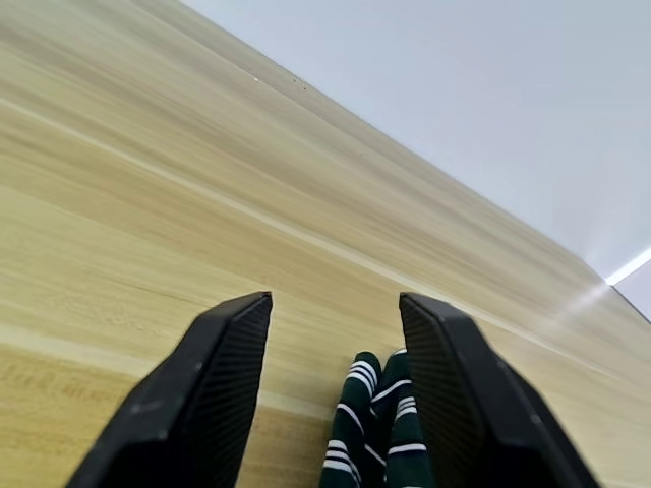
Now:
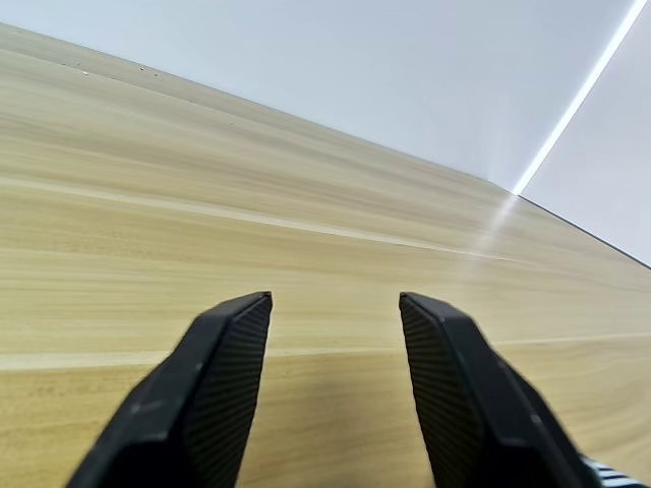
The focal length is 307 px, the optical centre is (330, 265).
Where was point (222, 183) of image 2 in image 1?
[352, 222]
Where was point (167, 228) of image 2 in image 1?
[314, 265]
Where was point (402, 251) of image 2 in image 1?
[499, 333]
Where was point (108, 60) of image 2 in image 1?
[267, 66]
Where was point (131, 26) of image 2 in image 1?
[295, 41]
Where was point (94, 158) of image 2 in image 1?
[262, 177]
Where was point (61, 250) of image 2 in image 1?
[246, 273]
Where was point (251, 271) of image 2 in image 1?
[376, 328]
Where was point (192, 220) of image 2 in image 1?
[332, 259]
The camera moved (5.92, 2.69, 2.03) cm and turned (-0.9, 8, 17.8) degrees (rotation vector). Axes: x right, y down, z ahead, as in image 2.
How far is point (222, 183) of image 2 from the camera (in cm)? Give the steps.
In image 1: (352, 222)
Lens distortion: small
With the camera's turn undone = (352, 222) rotated by (0.9, -8, -17.8) degrees = (295, 219)
Disparity in x = 295 - 222 = 73 px
Pixels from centre = 295 - 330 = -35 px
Depth = (focal length * move right - pixels from centre * move ahead) / disparity = (307 * 5.92 - (-35) * 2.03) / 73 = (1817.44 - (-71.05)) / 73 = 1888.49 / 73 = 25.9 cm
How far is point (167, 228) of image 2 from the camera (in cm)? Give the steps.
In image 1: (314, 265)
Lens distortion: small
With the camera's turn undone = (314, 265) rotated by (0.9, -8, -17.8) degrees = (271, 272)
Disparity in x = 271 - 167 = 104 px
Pixels from centre = 271 - 330 = -59 px
Depth = (focal length * move right - pixels from centre * move ahead) / disparity = (307 * 5.92 - (-59) * 2.03) / 104 = (1817.44 - (-119.77)) / 104 = 1937.21 / 104 = 18.6 cm
